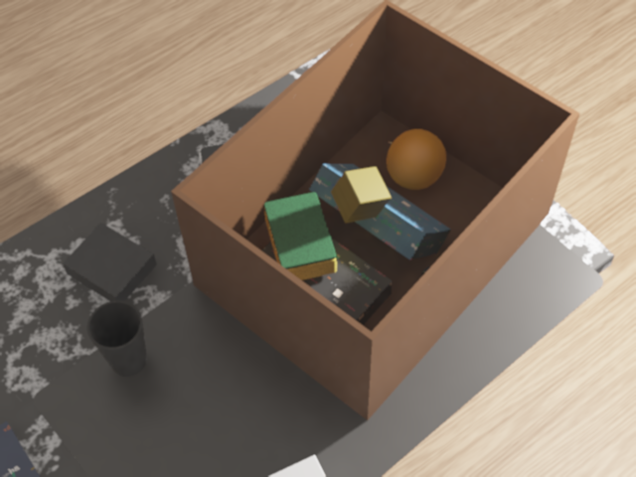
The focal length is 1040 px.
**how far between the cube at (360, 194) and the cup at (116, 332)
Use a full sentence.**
Measured in 3D, the distance from the cube at (360, 194) to the cup at (116, 332) is 0.4m.

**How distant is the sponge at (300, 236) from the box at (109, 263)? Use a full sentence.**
The box at (109, 263) and the sponge at (300, 236) sit about 0.3m from each other.

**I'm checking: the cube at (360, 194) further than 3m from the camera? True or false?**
False.

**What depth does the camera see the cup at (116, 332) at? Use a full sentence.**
In this image, the depth of the cup at (116, 332) is roughly 1.3m.

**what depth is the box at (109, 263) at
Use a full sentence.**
Measured from the camera, the box at (109, 263) is 1.4m away.

